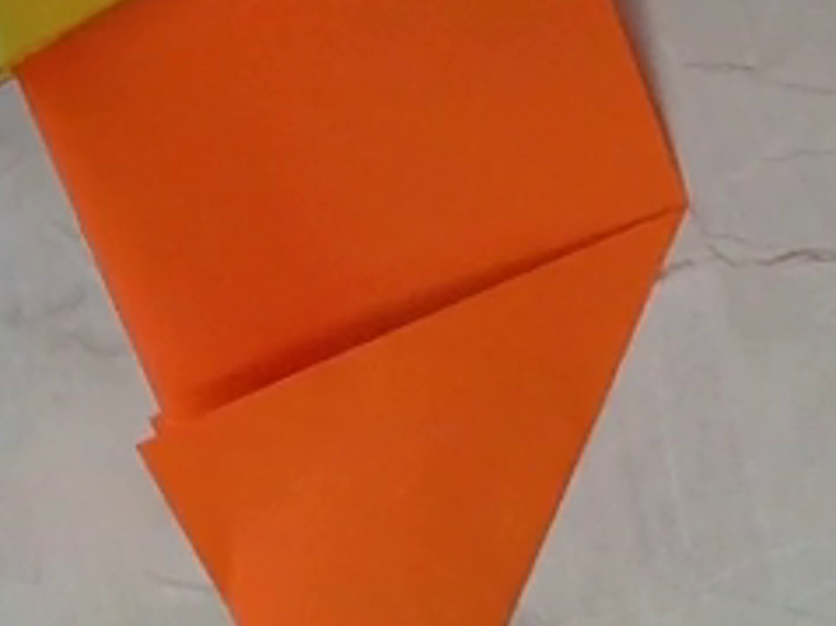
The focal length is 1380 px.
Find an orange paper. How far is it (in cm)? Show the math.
Location: (362, 159)
Edges: (141, 356), (665, 151)
Apparent size = sqrt((665 - 141)^2 + (356 - 151)^2) = 563 px
True size ≈ 9.0 cm
Distance from the camera = focal length * true size / apparent size = 1380 * 9.0 / 563 = 22.1 cm
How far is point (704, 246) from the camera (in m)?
0.196
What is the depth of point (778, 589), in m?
0.187
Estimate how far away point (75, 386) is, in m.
0.312
